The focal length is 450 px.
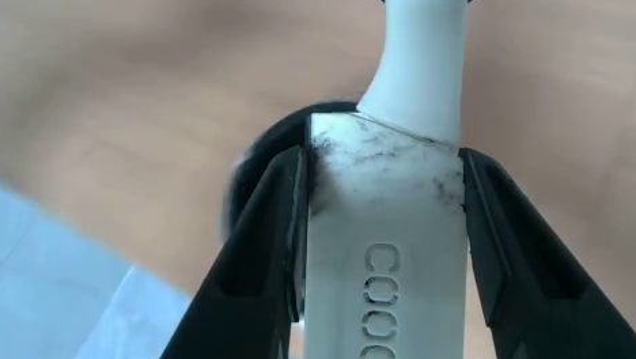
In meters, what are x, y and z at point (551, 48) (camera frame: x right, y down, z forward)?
(0.261, -0.147, 0.472)

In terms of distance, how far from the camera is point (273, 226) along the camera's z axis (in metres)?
0.10

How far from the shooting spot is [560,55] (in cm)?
46.5

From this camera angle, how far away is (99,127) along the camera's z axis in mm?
655

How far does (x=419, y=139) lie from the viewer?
0.13 m

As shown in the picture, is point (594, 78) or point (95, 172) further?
point (95, 172)

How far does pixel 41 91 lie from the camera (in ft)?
2.42

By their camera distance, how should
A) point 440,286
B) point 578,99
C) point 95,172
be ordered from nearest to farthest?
point 440,286 → point 578,99 → point 95,172

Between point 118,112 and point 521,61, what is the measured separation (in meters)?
0.54

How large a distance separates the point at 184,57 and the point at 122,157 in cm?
16.7

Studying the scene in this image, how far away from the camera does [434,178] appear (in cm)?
12.8

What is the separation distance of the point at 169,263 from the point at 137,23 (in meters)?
0.42

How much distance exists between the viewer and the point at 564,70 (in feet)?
1.50

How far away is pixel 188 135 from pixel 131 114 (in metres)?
0.11

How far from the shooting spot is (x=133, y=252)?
21.37 inches

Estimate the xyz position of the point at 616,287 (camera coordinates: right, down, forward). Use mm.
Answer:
(260, 94, 365)

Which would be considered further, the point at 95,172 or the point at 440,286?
the point at 95,172

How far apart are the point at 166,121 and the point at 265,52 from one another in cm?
16.5

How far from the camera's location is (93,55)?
73.0cm

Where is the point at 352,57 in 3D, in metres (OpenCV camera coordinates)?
(0.044, -0.155, 0.555)

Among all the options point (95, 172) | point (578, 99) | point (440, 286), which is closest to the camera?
point (440, 286)

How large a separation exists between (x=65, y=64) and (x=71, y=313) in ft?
2.96
